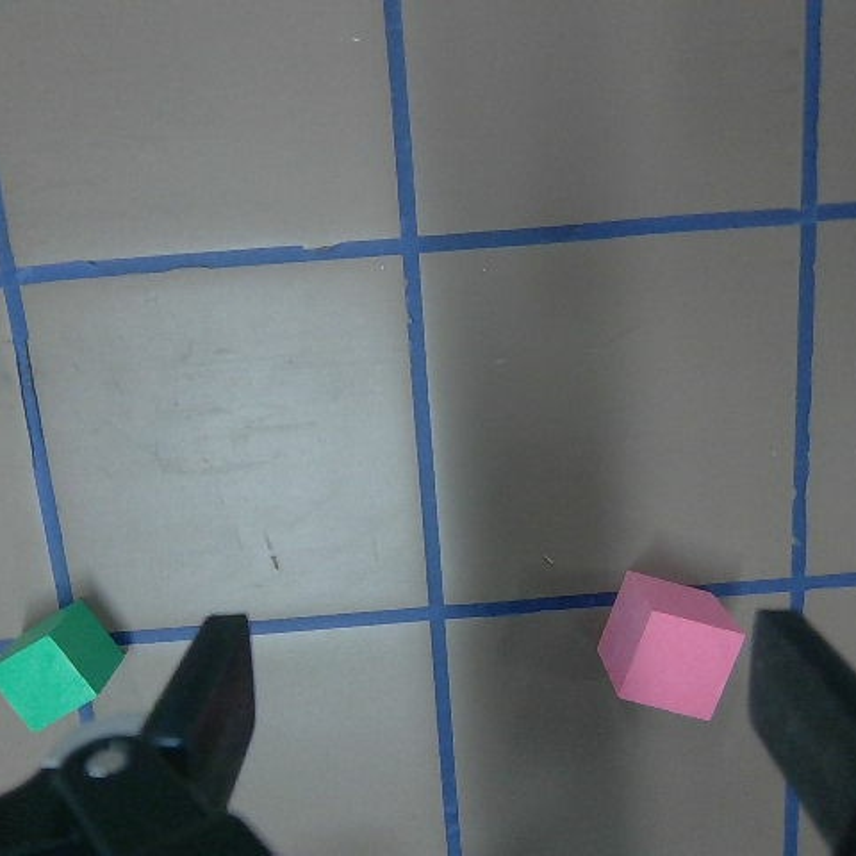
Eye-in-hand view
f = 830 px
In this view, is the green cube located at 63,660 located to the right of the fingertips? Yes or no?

No

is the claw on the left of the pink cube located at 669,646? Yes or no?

Yes

